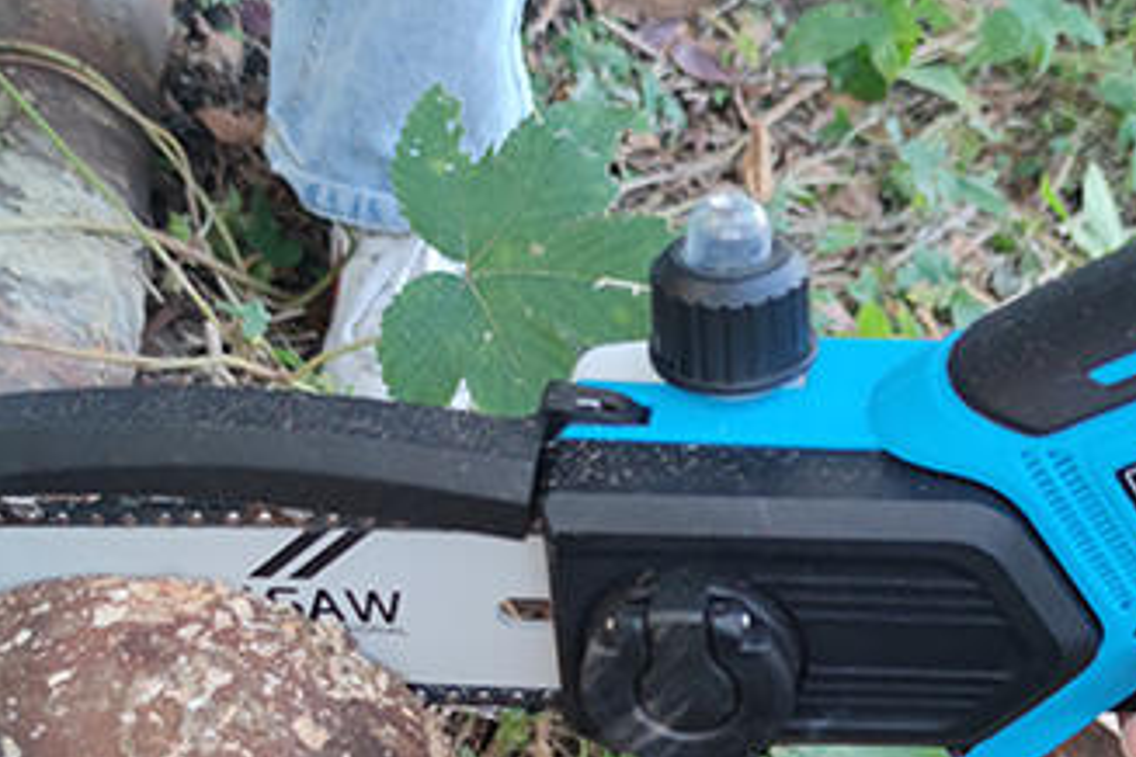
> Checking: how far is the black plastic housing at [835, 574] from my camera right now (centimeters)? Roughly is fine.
82 cm.
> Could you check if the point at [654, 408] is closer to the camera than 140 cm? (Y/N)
Y.
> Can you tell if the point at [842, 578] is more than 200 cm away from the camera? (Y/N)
N.
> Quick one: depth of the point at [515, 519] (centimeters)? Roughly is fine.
80 cm.
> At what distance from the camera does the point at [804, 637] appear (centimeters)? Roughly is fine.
83 cm.
